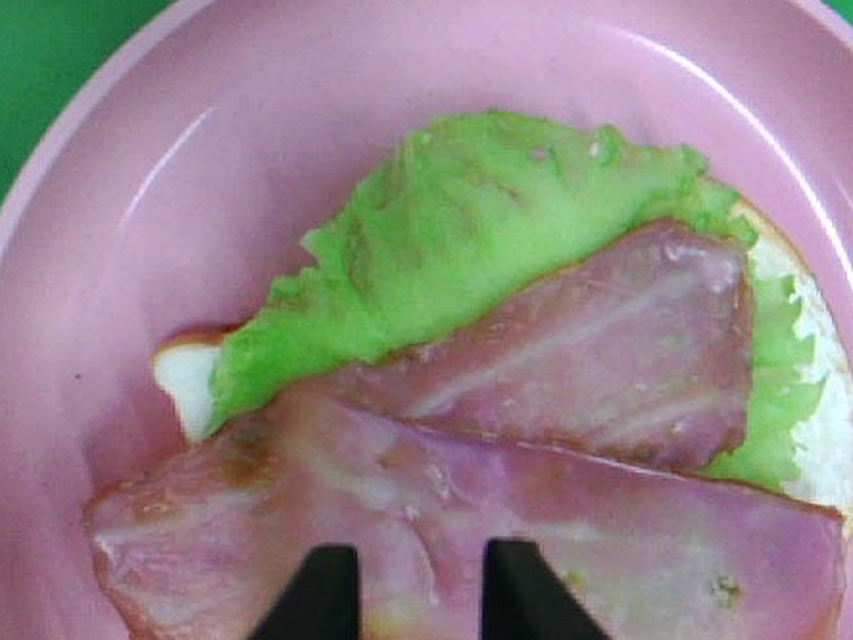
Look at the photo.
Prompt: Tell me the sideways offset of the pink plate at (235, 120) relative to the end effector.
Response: Approximately 3.4 centimeters left.

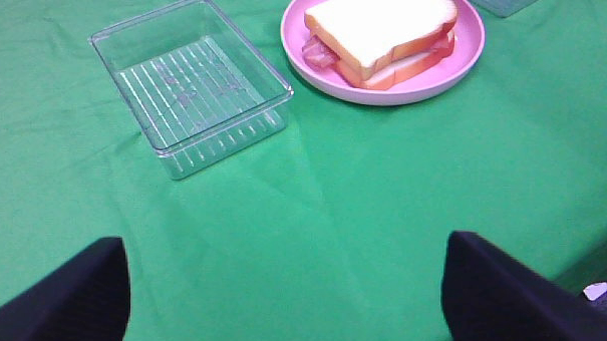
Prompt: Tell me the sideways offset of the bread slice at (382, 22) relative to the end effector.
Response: Approximately 10.4 centimeters right.

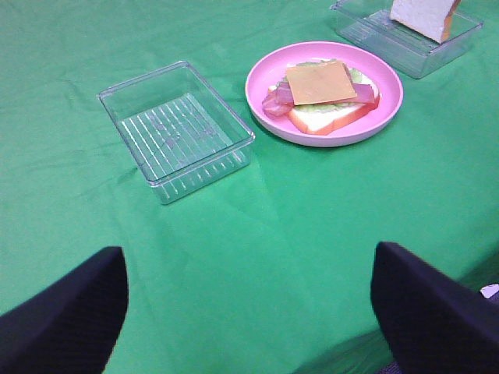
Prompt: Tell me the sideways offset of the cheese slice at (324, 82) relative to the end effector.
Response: Approximately 11.1 centimeters right.

